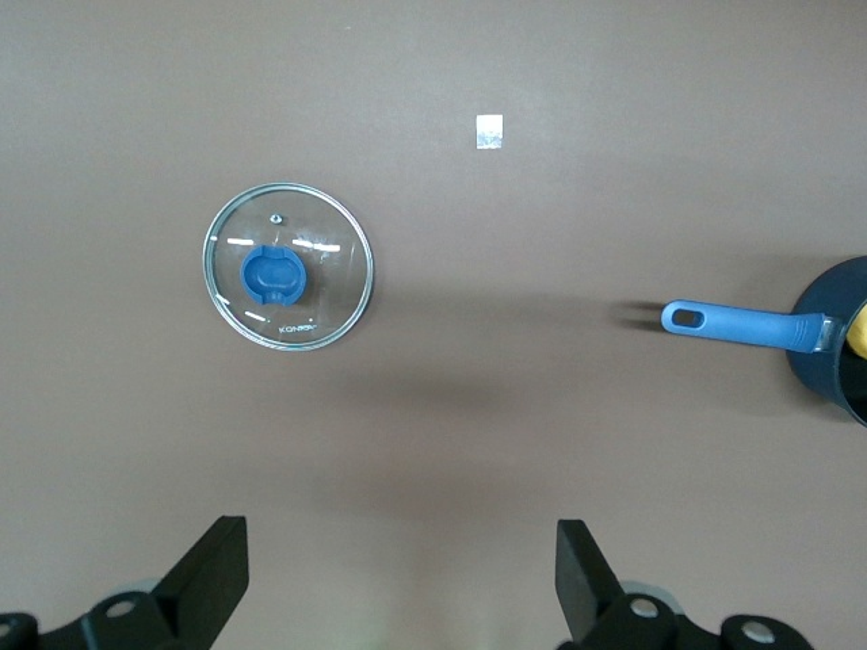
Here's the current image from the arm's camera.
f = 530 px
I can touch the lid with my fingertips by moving 0.13m to the left, 0.09m up and 0.34m forward.
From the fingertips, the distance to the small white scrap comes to 0.43m.
